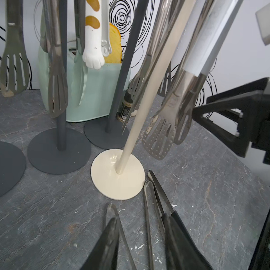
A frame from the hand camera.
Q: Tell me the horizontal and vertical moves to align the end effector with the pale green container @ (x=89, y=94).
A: Left by 136 millimeters, up by 1 millimeter.
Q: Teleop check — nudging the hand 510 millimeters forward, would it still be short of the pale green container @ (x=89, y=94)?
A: Nope.
